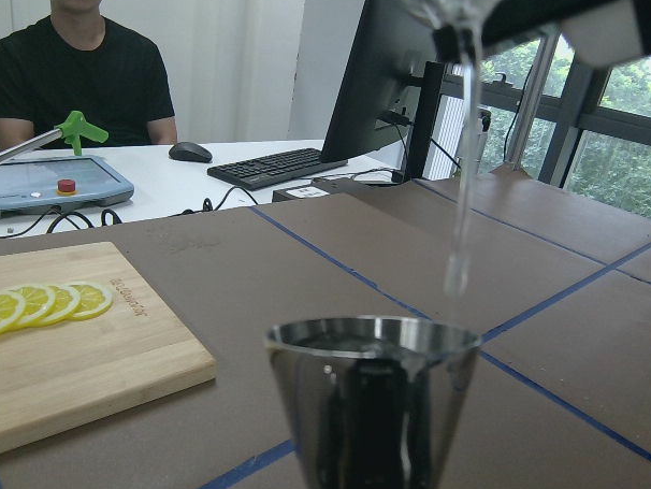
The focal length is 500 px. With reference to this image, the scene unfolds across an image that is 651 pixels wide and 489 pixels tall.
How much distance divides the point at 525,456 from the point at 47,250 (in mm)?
475

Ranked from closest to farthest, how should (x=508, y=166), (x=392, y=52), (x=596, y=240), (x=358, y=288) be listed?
(x=358, y=288) < (x=596, y=240) < (x=392, y=52) < (x=508, y=166)

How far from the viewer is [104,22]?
142.4 centimetres

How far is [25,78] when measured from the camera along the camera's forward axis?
4.330 ft

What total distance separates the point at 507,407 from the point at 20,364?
380 mm

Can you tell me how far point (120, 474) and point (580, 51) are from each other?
0.325m

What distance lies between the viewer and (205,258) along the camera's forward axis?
1.908 ft

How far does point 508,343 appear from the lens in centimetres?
51.7

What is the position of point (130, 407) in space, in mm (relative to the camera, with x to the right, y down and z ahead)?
(-138, 116, 353)

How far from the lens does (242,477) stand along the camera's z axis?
1.041 feet

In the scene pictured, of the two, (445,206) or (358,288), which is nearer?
(358,288)

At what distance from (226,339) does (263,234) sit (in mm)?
242

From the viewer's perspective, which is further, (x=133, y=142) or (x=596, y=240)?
(x=133, y=142)

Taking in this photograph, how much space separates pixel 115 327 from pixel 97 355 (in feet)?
0.121

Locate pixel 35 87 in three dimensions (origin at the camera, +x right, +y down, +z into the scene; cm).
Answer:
(-77.9, -42.2, 133.5)

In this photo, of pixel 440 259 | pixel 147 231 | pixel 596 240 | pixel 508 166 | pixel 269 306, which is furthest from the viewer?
pixel 508 166

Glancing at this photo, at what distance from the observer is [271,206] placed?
30.41 inches

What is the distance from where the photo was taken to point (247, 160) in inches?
53.03

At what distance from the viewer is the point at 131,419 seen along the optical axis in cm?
34.5

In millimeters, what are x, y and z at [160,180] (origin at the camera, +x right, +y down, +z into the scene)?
(-367, -144, 1111)

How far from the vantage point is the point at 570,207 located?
1.047 metres

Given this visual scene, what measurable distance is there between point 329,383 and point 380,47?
35.26 inches

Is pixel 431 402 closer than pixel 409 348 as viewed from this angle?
Yes
